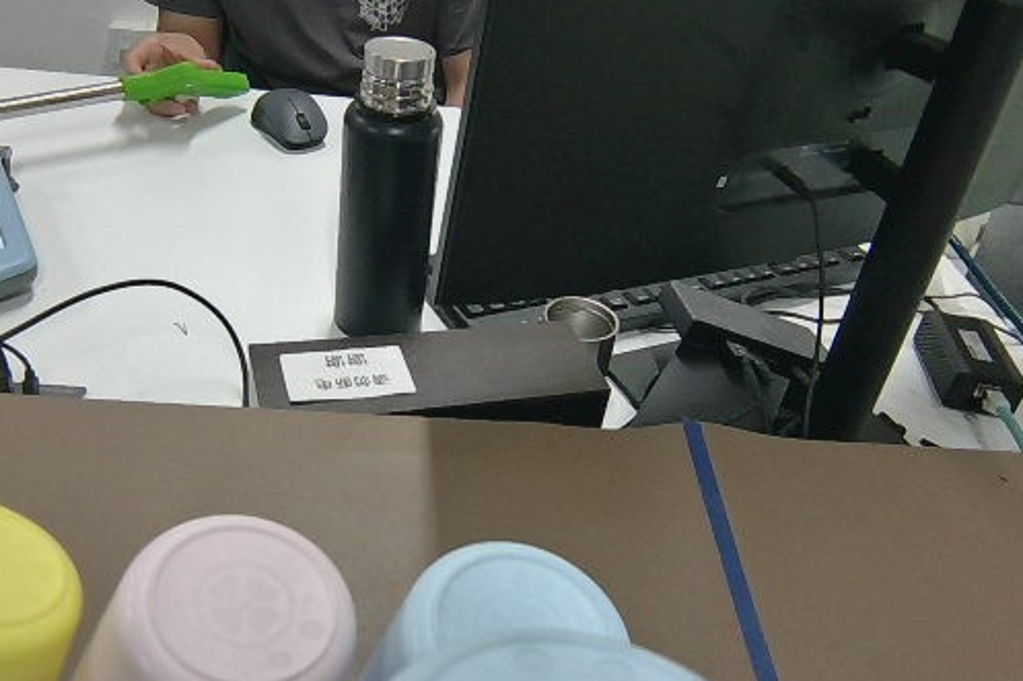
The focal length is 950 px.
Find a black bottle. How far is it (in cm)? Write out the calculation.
Position in the image: (394, 122)
Edge pixels: (342, 183), (432, 191)
Apparent size = √((432 - 342)² + (191 - 183)²) = 90 px
Real size ≈ 6.5 cm
Distance = focal length × real size / apparent size = 950 × 6.5 / 90 = 68.6 cm
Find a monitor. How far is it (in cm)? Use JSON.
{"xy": [694, 15], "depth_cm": 48.9}
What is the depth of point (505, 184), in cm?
51.4
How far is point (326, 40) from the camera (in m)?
1.308
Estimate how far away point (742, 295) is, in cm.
81.4
